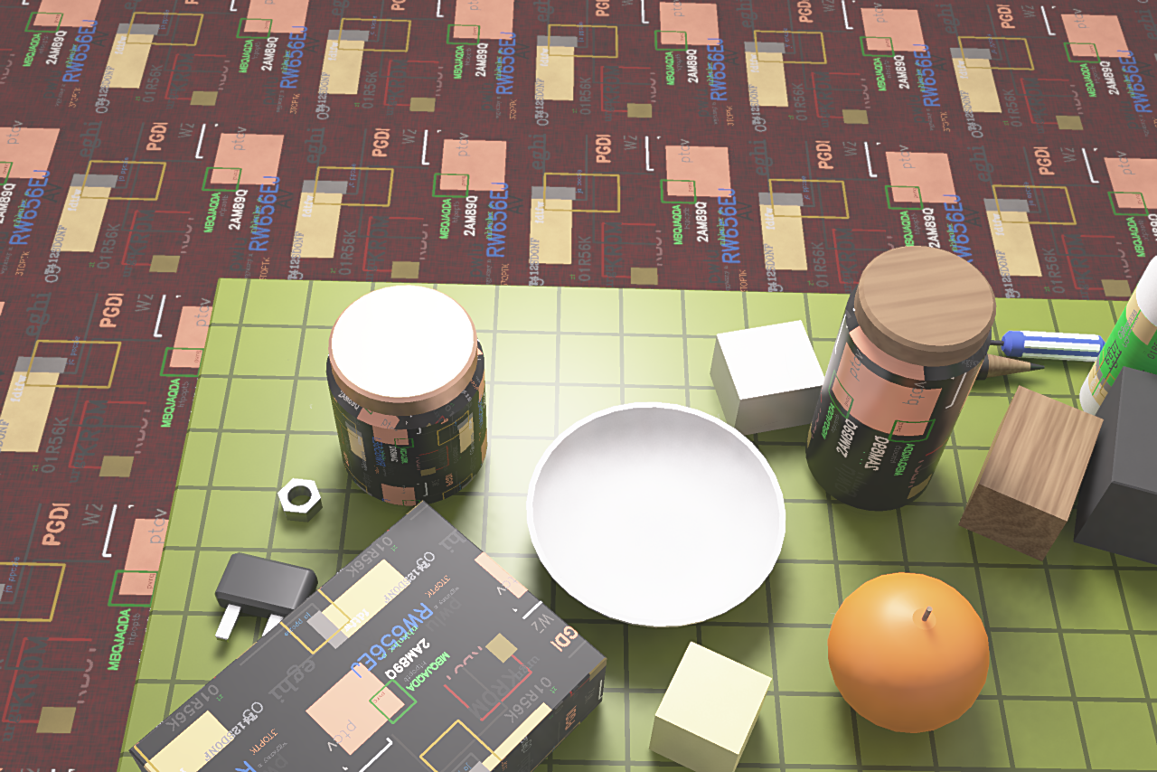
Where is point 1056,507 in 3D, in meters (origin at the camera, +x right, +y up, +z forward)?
(0.238, -0.061, 0.697)

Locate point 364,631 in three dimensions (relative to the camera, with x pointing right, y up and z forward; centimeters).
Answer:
(-9.7, -11.2, 63.6)

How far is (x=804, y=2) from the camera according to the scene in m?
2.12

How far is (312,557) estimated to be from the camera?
71.4 centimetres

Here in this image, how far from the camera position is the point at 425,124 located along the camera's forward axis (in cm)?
194.4

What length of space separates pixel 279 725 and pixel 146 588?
96.7cm

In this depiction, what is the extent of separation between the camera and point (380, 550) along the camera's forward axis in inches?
26.02

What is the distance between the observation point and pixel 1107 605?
0.71 metres

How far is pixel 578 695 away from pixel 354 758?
0.10 m

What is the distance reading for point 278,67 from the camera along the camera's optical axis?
200.3 centimetres

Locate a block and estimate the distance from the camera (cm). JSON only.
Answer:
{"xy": [1031, 474], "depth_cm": 70.8}

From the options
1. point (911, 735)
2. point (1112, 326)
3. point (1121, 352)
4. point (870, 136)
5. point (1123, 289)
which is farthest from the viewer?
point (870, 136)

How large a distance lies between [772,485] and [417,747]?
22.6 centimetres

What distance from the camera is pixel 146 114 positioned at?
1939mm

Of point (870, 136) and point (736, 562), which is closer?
point (736, 562)

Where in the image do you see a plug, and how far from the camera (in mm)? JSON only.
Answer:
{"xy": [260, 590], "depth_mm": 685}

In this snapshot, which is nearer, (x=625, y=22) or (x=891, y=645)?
(x=891, y=645)

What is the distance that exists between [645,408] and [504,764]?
0.21 meters

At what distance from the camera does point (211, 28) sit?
204.7 cm
